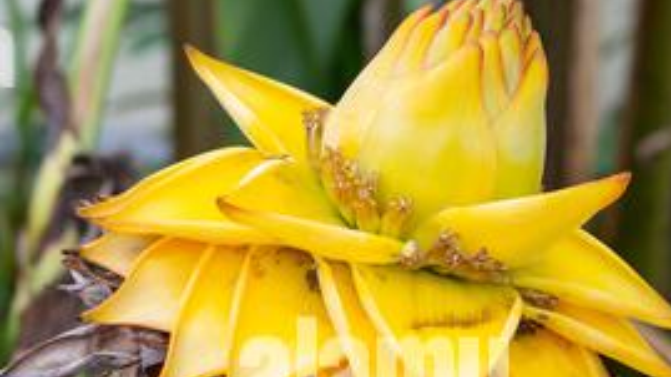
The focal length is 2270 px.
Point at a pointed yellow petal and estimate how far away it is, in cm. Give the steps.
Location: (520, 220)
Edge pixels: (417, 243), (624, 190)
Apparent size = √((624 − 417)² + (243 − 190)²) = 214 px
Physical size ≈ 5.6 cm
Depth = focal length × physical size / apparent size = 2270 × 5.6 / 214 = 59.4 cm
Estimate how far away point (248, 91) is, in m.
0.65
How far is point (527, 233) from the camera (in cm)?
60.1
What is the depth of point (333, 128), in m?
0.62
